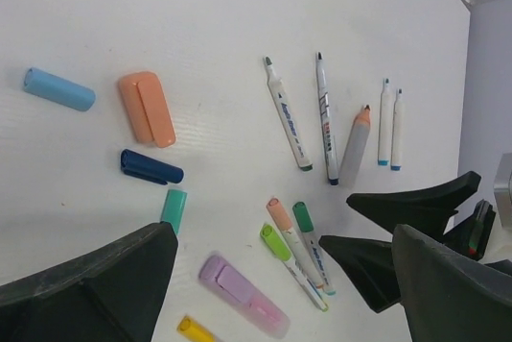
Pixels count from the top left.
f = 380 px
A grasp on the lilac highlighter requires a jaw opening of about 23mm.
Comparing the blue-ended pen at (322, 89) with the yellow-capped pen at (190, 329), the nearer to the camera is the yellow-capped pen.
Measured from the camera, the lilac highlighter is 275mm away.
